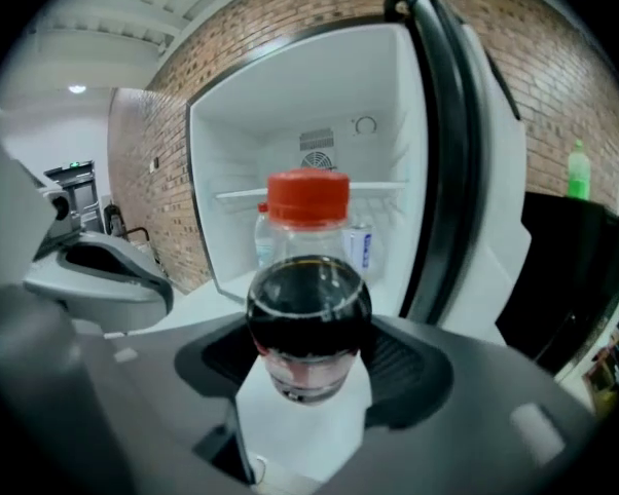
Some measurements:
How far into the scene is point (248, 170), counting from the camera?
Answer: About 0.368 m
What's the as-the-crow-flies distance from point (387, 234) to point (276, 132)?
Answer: About 0.391 m
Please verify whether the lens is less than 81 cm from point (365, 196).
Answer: Yes
